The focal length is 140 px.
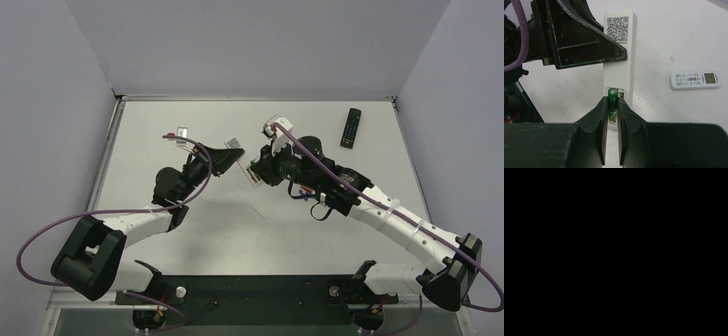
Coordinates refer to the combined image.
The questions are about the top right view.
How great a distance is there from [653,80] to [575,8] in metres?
0.31

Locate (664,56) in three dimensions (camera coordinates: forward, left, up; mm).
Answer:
(444, -159, 89)

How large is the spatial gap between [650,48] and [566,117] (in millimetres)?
355

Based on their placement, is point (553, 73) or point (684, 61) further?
point (553, 73)

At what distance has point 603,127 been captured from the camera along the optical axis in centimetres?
8.6

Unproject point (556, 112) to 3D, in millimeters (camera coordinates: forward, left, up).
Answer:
(447, 192, -94)

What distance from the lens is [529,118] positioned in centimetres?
44.7

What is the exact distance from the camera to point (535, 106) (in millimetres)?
468

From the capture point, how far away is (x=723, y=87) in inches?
15.07

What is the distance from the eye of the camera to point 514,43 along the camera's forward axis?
19.8 cm

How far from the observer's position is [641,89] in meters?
0.42

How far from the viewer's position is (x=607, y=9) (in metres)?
0.55

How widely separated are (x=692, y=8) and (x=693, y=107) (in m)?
0.35

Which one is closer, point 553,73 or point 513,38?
point 513,38

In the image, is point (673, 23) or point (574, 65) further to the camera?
point (673, 23)

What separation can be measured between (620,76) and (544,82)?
1.387ft

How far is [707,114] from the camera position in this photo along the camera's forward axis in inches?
14.55
